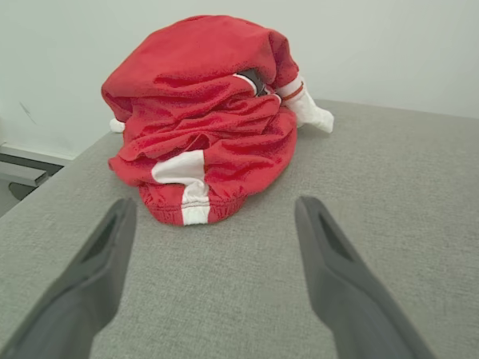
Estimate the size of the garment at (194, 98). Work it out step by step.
True size ~ 15.8 cm
Opposite edges: (144, 40), (269, 185)
Size in pixels = sqrt((269 - 144)**2 + (185 - 40)**2) = 191 px
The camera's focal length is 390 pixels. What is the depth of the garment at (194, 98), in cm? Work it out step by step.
Depth = focal length * true size / size in pixels = 390 * 15.8 / 191 = 32.3 cm
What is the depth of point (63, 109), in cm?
86.5
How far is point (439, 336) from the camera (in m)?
0.212
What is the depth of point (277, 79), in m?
0.352
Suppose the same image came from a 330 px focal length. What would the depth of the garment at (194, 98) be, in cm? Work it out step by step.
Depth = focal length * true size / size in pixels = 330 * 15.8 / 191 = 27.3 cm
